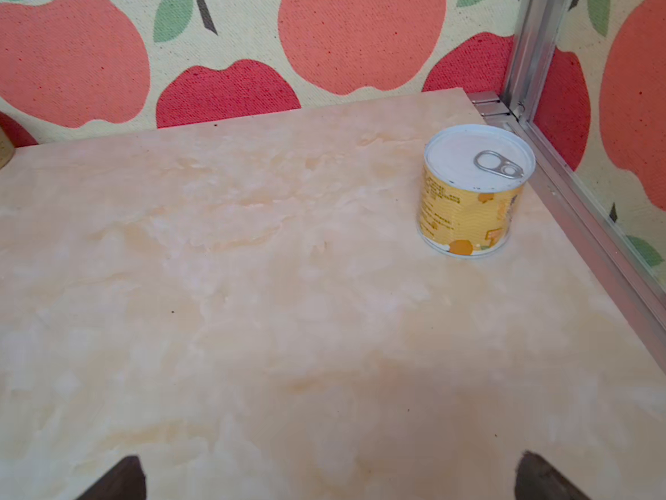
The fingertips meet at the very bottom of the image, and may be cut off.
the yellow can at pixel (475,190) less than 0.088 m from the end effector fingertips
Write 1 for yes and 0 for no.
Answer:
0
